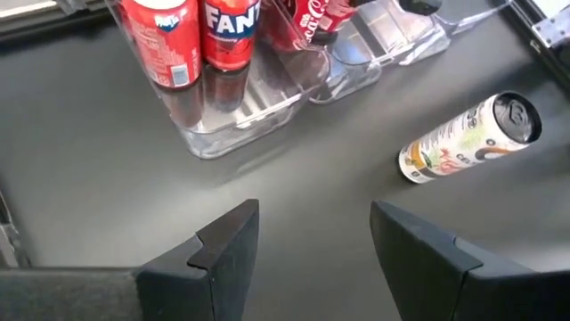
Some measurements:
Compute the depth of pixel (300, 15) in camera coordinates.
roughly 35.5 centimetres
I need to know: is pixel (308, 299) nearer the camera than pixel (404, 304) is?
nope
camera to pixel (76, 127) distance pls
roughly 32.9 centimetres
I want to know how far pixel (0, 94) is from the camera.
roughly 32.1 centimetres
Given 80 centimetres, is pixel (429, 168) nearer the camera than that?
yep
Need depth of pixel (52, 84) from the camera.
roughly 33.7 centimetres
